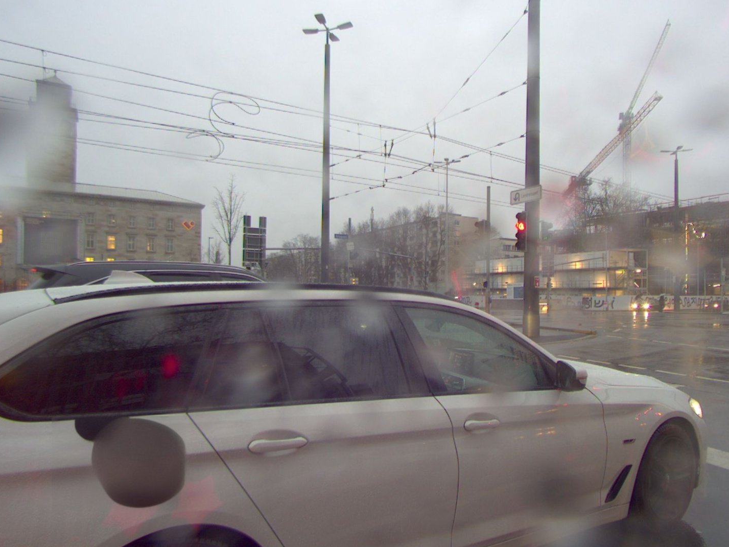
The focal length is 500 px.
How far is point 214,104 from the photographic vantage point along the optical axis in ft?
6.58

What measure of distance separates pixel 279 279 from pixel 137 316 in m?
0.68

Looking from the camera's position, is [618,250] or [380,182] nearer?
[380,182]

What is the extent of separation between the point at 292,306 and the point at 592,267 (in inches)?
3211

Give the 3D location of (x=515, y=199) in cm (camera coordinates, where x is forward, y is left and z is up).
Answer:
(1488, -450, 210)

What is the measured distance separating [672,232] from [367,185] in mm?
36399

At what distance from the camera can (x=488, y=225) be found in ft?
49.7

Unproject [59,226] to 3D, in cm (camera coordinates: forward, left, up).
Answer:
(4793, 2846, 421)

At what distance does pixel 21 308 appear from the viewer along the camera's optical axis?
1.73 m

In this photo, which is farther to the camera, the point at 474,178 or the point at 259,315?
the point at 474,178

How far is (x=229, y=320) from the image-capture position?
2086mm

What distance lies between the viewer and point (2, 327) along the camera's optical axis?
65.7 inches

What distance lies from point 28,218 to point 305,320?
178 ft

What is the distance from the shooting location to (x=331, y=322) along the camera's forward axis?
7.58 feet

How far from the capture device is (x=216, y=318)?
2.05 meters

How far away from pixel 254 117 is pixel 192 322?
0.82 metres

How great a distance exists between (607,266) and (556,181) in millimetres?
67128

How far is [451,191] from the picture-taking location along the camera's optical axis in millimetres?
15178

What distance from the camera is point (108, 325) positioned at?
184 cm

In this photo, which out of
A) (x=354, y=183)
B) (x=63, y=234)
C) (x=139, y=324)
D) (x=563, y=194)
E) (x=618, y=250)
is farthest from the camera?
(x=618, y=250)

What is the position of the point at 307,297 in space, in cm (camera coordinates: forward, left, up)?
(218, 24, -10)

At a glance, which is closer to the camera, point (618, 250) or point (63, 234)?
point (63, 234)

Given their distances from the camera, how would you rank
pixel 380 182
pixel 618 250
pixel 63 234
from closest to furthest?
pixel 380 182 < pixel 63 234 < pixel 618 250
